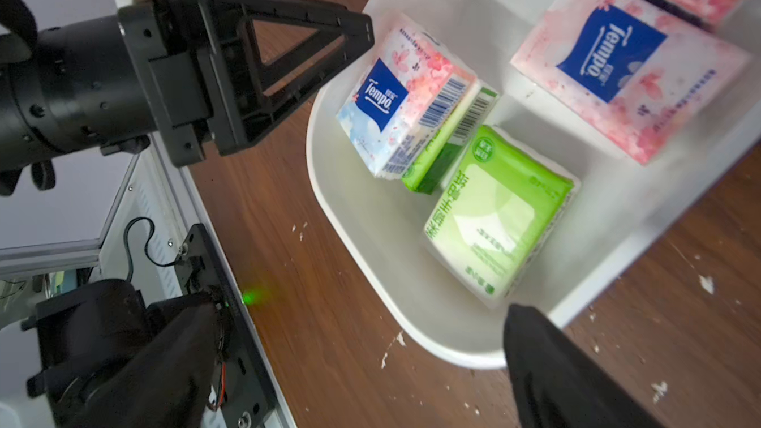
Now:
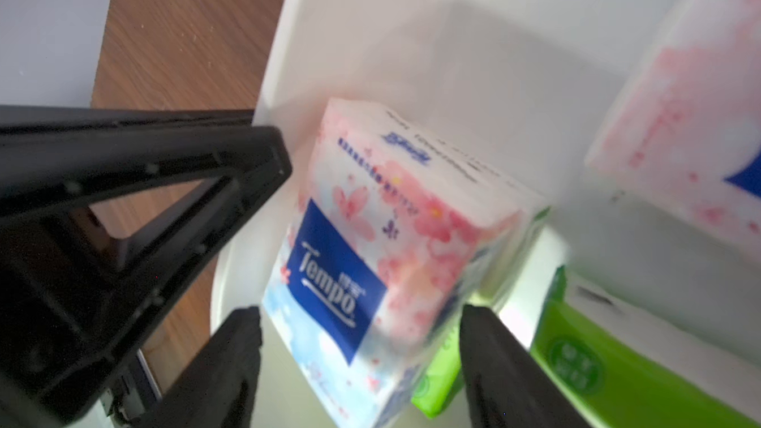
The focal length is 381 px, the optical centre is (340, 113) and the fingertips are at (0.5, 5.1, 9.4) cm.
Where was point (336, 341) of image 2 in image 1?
[377, 121]
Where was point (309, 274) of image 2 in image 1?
[370, 93]
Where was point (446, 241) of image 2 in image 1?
[438, 70]
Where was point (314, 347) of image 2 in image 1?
[364, 128]
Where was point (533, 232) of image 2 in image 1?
[484, 101]
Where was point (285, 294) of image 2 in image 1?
[353, 106]
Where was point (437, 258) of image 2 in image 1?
[433, 78]
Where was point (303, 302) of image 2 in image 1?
[363, 108]
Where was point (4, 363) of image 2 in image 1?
[235, 93]
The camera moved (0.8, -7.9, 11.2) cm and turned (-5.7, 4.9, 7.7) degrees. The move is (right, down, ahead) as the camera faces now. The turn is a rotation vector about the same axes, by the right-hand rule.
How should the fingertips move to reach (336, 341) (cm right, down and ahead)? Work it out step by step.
In image 1: (377, 121)
Lens distortion: small
Without the rotation = (377, 121) rotated by (5.7, -4.9, -7.7) degrees = (343, 80)
Disparity in y = 80 - 341 = -261 px
Pixels from centre = 80 - 113 = -33 px
Depth = (focal length * move down - pixels from centre * move ahead) / disparity = (381 * (-7.9) - (-33) * 11.2) / (-261) = (-3009.9 - (-369.6)) / (-261) = -2640.3 / (-261) = 10.1 cm
Right of the camera ≈ -0.1 cm
Down from the camera ≈ 5.6 cm
Offset = (right, down, depth) - fingertips = (-0.1, 5.6, 10.1) - (0.5, 5.1, 9.4) = (-0.6, 0.5, 0.7) cm
Would the fingertips close on that exact spot? yes
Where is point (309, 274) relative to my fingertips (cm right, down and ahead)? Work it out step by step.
In image 1: (370, 93)
Lens distortion: small
Without the rotation = (370, 93) rotated by (5.7, -4.9, -7.7) degrees = (332, 53)
Disparity in y = 53 - 274 = -221 px
Pixels from centre = 53 - 113 = -60 px
Depth = (focal length * move down - pixels from centre * move ahead) / disparity = (381 * (-7.9) - (-60) * 11.2) / (-221) = (-3009.9 - (-672)) / (-221) = -2337.9 / (-221) = 10.6 cm
Right of the camera ≈ -0.9 cm
Down from the camera ≈ 4.2 cm
Offset = (right, down, depth) - fingertips = (-0.9, 4.2, 10.6) - (0.5, 5.1, 9.4) = (-1.4, -0.9, 1.2) cm
Would the fingertips close on that exact spot? maybe
